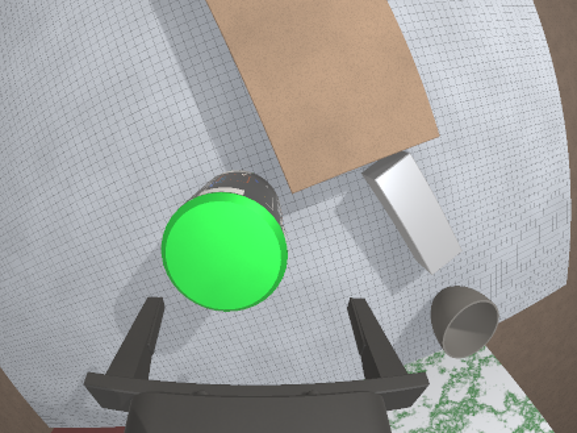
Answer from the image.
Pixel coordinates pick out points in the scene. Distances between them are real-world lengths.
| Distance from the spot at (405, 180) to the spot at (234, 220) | 14.5 centimetres |
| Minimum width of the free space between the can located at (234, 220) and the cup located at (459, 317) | 17.6 centimetres |
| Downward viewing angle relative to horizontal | 75° |
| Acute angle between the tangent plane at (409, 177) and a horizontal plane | 0° |
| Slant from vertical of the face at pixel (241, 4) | 90° |
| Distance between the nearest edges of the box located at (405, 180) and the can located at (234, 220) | 7.6 centimetres |
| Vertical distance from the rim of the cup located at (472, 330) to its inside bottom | 5.0 centimetres |
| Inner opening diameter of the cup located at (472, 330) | 6.5 centimetres |
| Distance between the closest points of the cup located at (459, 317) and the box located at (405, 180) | 4.1 centimetres |
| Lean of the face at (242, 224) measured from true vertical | 90° |
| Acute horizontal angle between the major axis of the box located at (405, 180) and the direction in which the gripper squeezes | 50° |
